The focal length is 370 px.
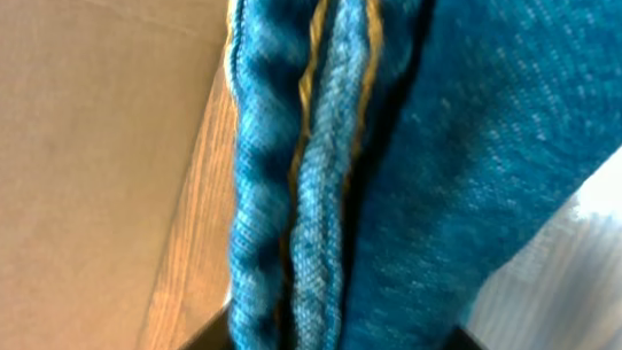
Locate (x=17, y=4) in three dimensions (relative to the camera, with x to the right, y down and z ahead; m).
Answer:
(-0.182, -0.107, 0.241)

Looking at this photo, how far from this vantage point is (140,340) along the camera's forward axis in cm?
49.9

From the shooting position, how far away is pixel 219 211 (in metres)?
0.405

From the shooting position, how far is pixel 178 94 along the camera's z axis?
14.39 inches

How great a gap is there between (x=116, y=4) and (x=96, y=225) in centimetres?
20.1

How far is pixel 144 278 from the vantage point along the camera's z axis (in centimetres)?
45.2

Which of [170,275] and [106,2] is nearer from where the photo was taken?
[106,2]

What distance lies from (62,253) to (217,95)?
0.666ft

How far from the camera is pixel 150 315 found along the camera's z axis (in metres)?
0.483

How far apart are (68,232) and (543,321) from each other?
15.53 inches

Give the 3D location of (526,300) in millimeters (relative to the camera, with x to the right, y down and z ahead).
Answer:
(155, 90, 258)

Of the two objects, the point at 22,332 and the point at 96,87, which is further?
the point at 22,332

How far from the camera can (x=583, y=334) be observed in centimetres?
24.2

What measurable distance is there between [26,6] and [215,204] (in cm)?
22.8

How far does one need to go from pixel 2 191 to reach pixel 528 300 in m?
0.390

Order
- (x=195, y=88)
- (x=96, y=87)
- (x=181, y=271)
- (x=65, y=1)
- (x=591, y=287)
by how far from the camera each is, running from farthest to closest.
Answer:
(x=181, y=271)
(x=195, y=88)
(x=96, y=87)
(x=65, y=1)
(x=591, y=287)

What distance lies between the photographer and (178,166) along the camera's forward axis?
1.349 ft

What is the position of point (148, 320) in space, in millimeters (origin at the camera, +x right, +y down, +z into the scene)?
(-205, 185, 487)

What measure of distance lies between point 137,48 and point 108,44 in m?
0.023

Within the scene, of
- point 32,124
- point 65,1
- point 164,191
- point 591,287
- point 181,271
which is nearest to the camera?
point 591,287

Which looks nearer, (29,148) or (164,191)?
(29,148)

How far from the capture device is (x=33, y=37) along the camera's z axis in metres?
0.255

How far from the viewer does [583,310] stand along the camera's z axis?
24.0 centimetres
